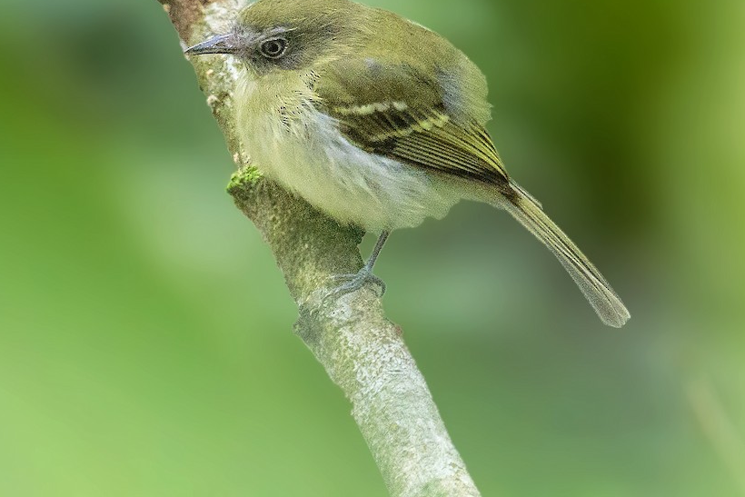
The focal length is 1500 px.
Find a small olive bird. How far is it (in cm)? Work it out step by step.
Location: (375, 124)
Edge pixels: (234, 25), (630, 316)
Apparent span = √((630 - 234)² + (316 - 25)²) = 491 px
Physical span ≈ 9.8 cm
Depth = focal length × physical span / apparent span = 1500 × 9.8 / 491 = 29.9 cm
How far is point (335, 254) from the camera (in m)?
0.277
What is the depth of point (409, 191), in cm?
30.1
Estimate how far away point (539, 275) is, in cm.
35.6
